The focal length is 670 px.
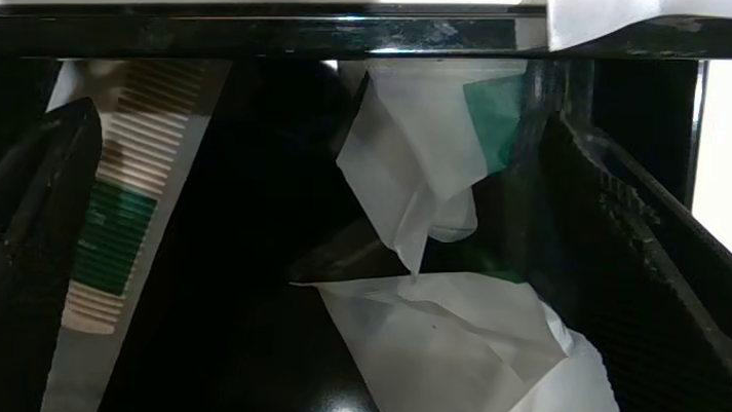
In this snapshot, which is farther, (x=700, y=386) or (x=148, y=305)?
(x=148, y=305)

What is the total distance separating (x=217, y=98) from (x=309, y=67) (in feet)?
0.08

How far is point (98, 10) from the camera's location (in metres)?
0.11

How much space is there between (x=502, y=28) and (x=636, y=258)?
0.05m

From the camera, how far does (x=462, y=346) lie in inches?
6.07

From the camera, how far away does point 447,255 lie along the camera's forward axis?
0.17m

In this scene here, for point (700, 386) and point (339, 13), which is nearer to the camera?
point (700, 386)

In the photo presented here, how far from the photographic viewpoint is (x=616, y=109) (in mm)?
163

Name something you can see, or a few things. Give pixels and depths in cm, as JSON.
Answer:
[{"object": "striped packet", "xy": [122, 214], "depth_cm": 16.3}]

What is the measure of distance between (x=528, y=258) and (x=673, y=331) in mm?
93

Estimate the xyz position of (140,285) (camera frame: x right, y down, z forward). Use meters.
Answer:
(-0.059, 0.021, 0.169)

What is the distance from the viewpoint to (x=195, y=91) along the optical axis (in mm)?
165

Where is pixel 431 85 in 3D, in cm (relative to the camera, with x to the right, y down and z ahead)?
(1.2, -2.4, 13.4)

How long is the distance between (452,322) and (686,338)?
0.08 metres

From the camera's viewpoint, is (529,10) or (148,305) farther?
(148,305)

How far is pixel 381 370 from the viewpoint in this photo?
0.17 m

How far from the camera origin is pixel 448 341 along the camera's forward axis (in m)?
0.15

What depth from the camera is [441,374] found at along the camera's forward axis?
15.6 centimetres
